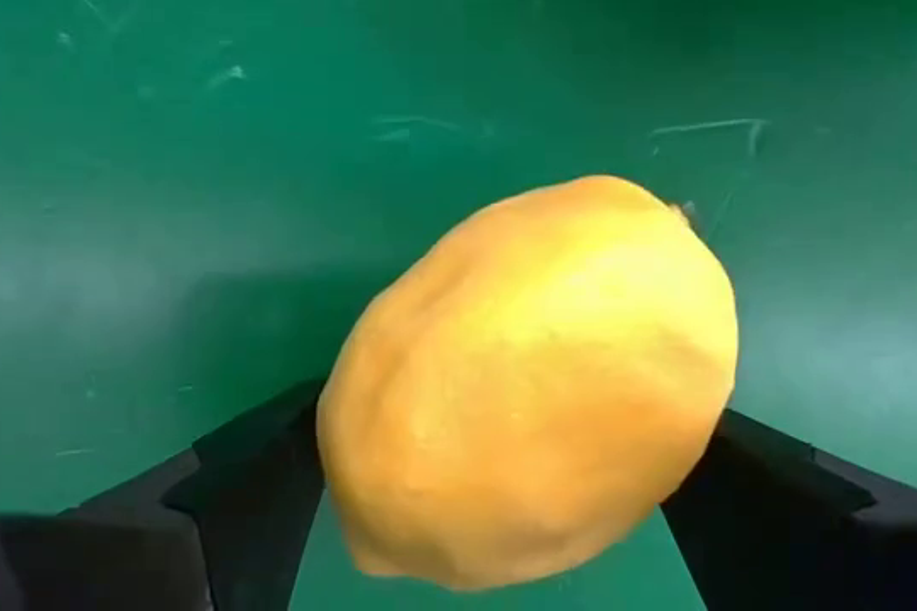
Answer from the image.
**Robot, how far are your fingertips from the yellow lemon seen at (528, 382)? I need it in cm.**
4.1

